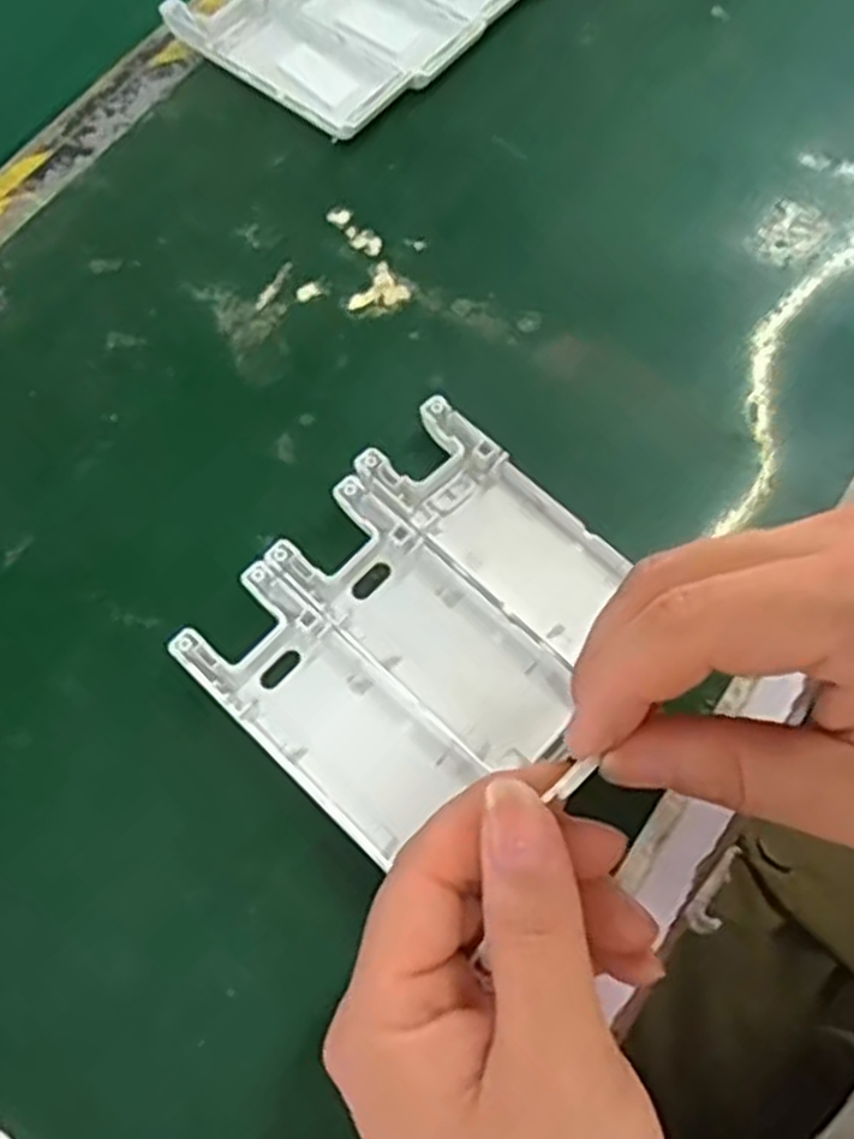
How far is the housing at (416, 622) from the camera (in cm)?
27.6
